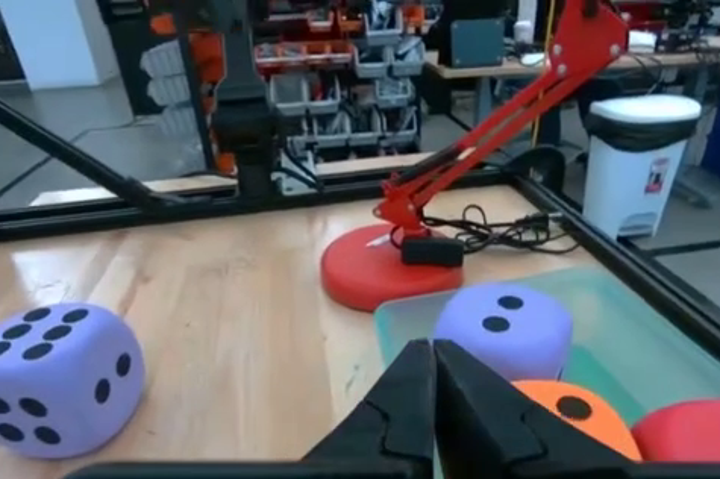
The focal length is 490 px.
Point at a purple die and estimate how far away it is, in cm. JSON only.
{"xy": [505, 320], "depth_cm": 30.0}
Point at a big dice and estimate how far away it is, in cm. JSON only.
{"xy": [53, 373], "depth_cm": 29.4}
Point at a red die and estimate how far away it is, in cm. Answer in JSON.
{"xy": [701, 431], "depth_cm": 22.0}
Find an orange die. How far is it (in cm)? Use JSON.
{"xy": [569, 400], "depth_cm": 24.2}
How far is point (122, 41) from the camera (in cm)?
365.5
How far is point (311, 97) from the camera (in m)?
2.11
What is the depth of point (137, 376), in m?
0.36
